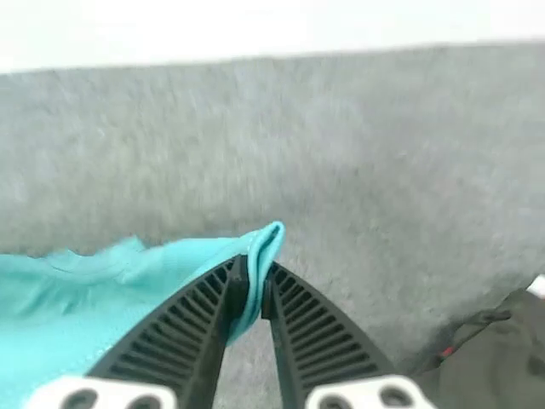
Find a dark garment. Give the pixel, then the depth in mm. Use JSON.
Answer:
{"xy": [494, 359], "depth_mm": 283}

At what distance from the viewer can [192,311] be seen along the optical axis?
10.5 centimetres

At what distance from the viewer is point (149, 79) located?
412 mm

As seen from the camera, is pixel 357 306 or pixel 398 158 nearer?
pixel 357 306

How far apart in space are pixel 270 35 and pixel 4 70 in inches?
11.24

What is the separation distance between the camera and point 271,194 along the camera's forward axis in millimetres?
375

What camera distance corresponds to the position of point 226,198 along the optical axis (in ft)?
1.22

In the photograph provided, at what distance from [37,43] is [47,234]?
19.5 centimetres

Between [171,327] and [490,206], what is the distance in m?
0.37

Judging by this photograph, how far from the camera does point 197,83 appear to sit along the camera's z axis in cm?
41.3

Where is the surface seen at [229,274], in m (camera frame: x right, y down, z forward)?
(-0.017, 0.022, 0.123)

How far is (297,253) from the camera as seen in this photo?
357mm

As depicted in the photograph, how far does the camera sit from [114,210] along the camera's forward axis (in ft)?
1.19

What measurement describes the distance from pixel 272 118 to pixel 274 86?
39 mm

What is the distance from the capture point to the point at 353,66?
429 mm

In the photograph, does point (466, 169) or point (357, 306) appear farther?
point (466, 169)

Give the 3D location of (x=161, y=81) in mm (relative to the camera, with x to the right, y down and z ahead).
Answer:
(-128, -132, 412)

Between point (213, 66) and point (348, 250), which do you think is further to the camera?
point (213, 66)

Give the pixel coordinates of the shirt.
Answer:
[129, 273]
